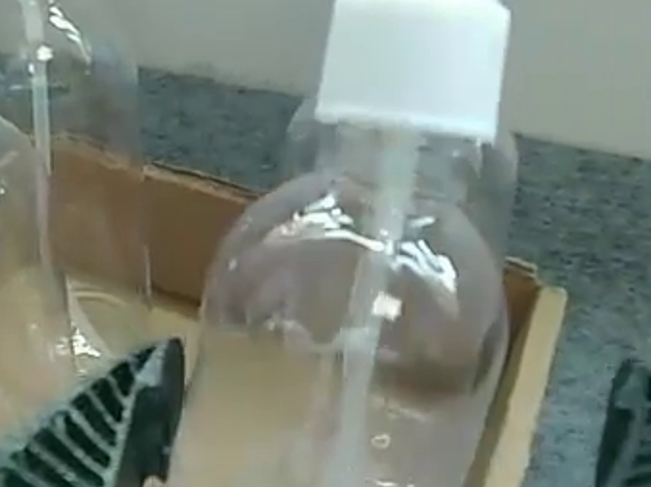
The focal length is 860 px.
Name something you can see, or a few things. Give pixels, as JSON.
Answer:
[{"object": "capped bottle", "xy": [390, 309]}]

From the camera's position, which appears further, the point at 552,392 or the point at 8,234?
the point at 552,392

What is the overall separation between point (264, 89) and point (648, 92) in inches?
5.66

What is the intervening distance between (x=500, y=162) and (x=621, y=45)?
0.056 meters

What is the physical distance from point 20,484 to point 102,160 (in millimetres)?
110

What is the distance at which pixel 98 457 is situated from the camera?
99 mm

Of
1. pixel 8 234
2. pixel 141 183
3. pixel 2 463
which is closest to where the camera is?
pixel 2 463

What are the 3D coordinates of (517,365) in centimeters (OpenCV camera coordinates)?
(3.8, 2.4, 17.9)

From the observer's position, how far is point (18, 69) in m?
0.168

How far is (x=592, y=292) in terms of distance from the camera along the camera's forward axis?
0.260 m

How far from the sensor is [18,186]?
0.468ft

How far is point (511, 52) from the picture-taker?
0.315 meters

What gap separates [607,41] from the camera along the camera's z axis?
0.303m

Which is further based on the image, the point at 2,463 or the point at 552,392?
the point at 552,392

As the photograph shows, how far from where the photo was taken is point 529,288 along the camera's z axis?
0.648ft

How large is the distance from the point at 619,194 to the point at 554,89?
0.150 ft

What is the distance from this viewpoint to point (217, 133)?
0.320 meters

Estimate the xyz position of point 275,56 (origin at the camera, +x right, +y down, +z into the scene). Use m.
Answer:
(-0.020, -0.075, 0.343)
